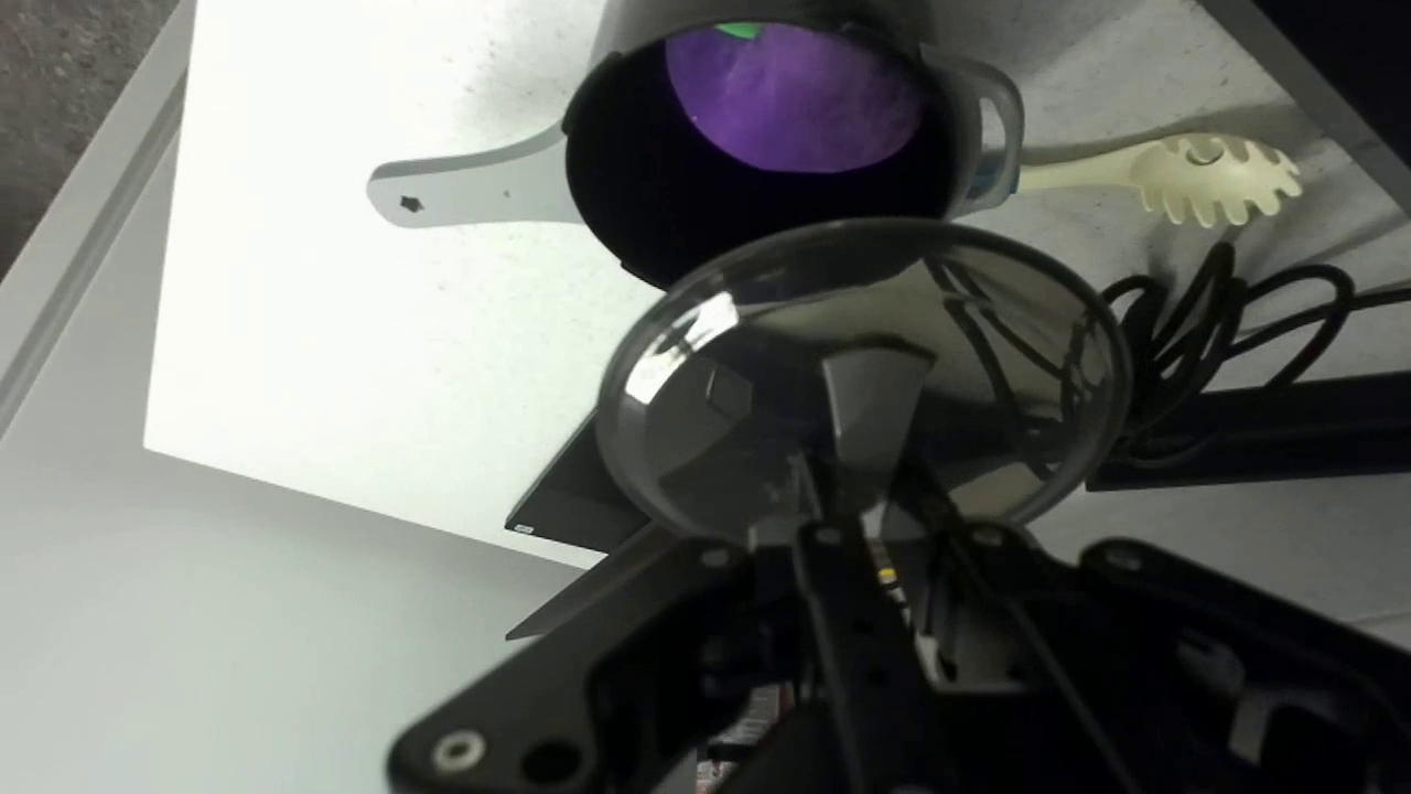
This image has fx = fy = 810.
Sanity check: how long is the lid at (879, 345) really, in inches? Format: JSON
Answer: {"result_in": 4.1}
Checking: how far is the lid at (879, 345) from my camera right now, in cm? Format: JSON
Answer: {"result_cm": 14.7}
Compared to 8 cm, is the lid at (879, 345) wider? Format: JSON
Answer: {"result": false}
